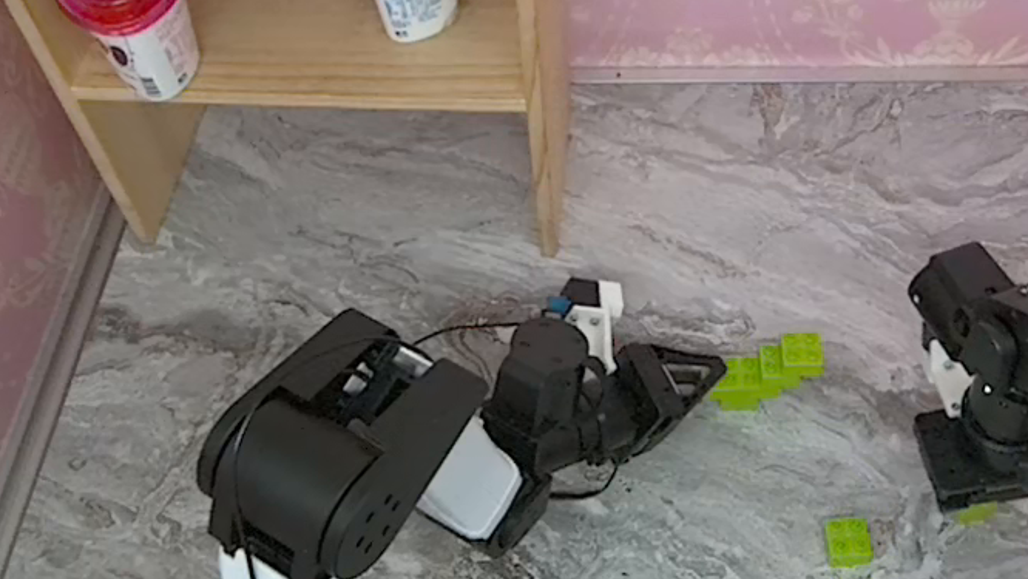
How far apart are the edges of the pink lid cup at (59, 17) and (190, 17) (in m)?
0.090
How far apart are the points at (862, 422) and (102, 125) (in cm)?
68.8
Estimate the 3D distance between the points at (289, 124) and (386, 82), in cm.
29.6
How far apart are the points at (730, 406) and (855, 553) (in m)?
0.158
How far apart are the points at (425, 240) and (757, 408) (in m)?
0.357
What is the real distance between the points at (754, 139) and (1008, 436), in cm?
47.1
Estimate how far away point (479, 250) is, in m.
1.087
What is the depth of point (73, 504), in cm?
93.3
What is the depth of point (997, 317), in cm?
71.0
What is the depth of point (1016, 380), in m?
0.710
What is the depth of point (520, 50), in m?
0.873
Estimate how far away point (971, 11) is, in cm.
119.7
